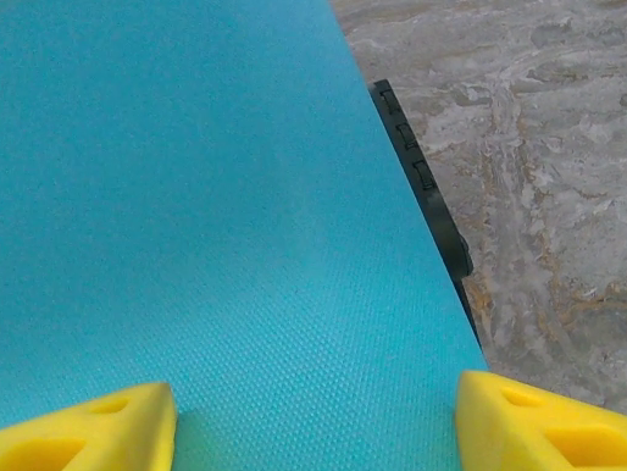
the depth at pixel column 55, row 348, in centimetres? around 10.9 centimetres
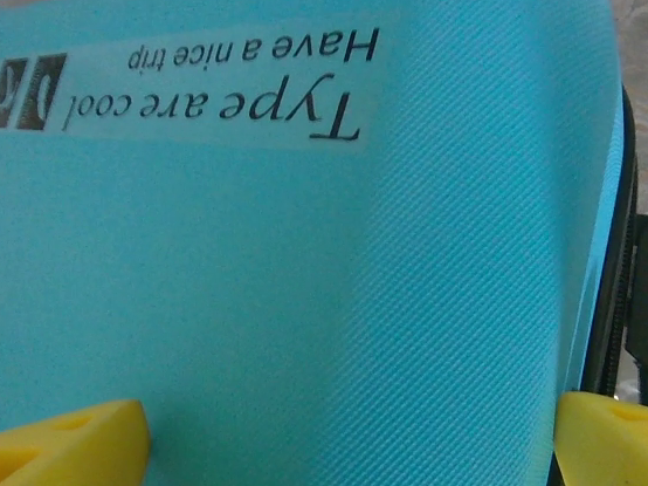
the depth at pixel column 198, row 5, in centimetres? around 14.0 centimetres
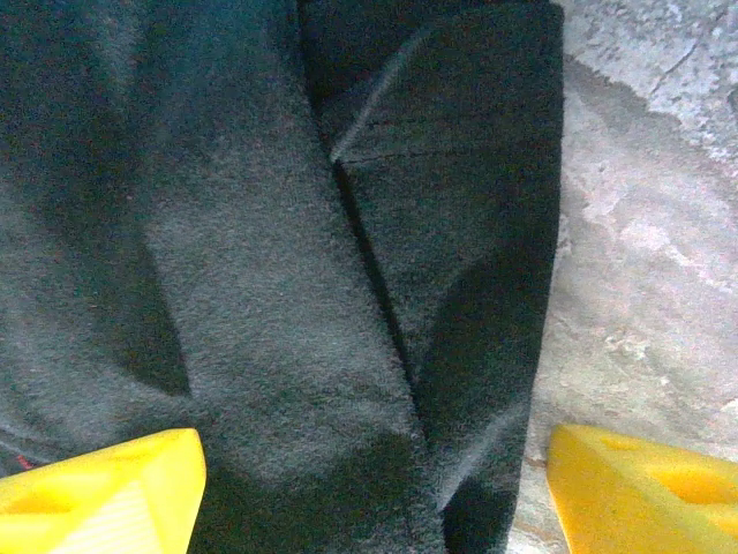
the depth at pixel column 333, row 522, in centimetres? around 9.4 centimetres
